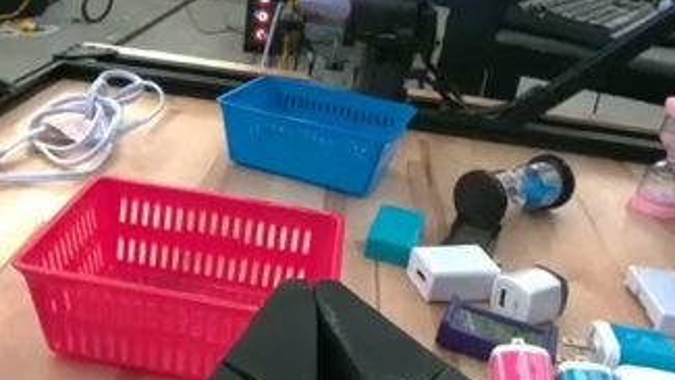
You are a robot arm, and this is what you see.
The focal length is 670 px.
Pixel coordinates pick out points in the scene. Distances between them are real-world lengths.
need distance the spot at pixel 273,216 to the spot at pixel 416,177
Reply in plain English. 0.253 m
need distance the spot at pixel 217,235 to the spot at pixel 592,227
Reply in plain English. 0.337 m
need distance the spot at pixel 673,256 to the spot at pixel 341,156
Reply in plain English. 0.268 m
depth from camera for the spot at pixel 497,55
Reply in plain English. Roughly 1.042 m.
nearer the camera? the spot at pixel 273,216 or the spot at pixel 592,227
Reply in plain English. Closer: the spot at pixel 273,216
Estimate depth: the spot at pixel 341,156. Reply in plain English. It's roughly 0.551 m from the lens.
How far from the camera would you say the spot at pixel 416,177 is? Reply in plain English. 0.621 m, roughly.
Can you tell how far the spot at pixel 217,235 is from the camera? Reply in plain English. The camera is 0.398 m from the spot at pixel 217,235.
